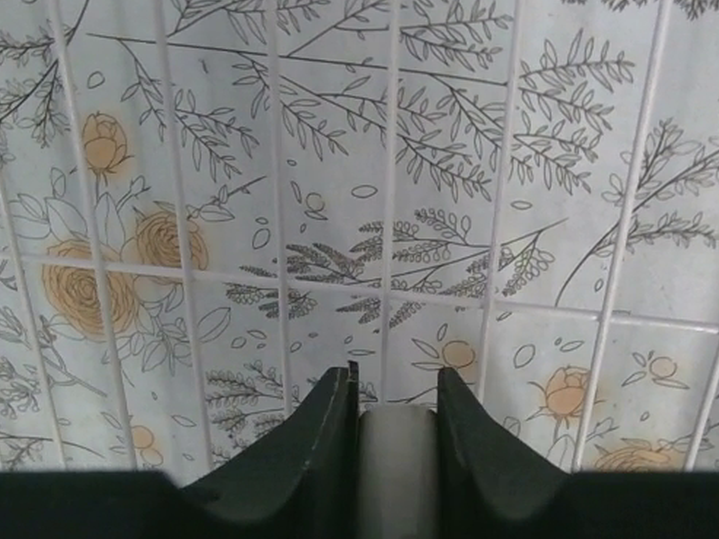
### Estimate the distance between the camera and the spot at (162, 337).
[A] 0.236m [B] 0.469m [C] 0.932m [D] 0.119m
[A] 0.236m

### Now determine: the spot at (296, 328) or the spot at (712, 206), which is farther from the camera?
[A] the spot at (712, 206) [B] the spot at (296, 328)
[B] the spot at (296, 328)

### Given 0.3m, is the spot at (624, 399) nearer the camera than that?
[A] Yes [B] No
[A] Yes

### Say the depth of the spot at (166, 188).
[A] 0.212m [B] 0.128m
[A] 0.212m

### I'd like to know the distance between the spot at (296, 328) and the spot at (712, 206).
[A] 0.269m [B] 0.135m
[B] 0.135m

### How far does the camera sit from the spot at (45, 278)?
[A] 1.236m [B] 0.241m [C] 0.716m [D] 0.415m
[B] 0.241m

